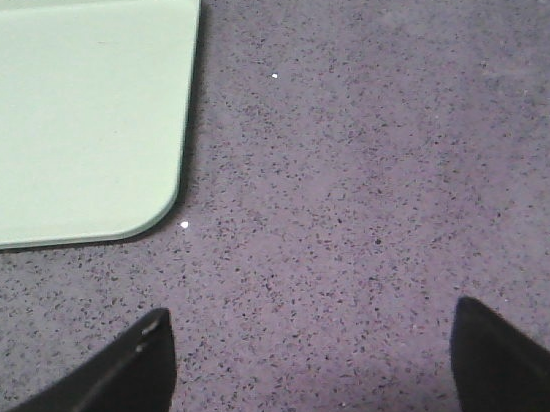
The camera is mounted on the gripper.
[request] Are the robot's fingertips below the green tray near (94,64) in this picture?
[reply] Yes.
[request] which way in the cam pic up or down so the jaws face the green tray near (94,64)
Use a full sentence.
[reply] For pointing at the green tray, the required shift in the wrist image is up.
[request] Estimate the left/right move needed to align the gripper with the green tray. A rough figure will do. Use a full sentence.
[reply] The left/right displacement of the green tray relative to the tool tip is 18 cm to the left.
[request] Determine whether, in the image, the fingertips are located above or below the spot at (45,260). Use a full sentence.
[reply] In the image, the fingertips are below the spot at (45,260).
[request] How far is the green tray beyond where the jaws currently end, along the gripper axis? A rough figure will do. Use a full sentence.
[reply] In the pointing direction, the distance still to close between the jaws and the green tray is 31 cm.
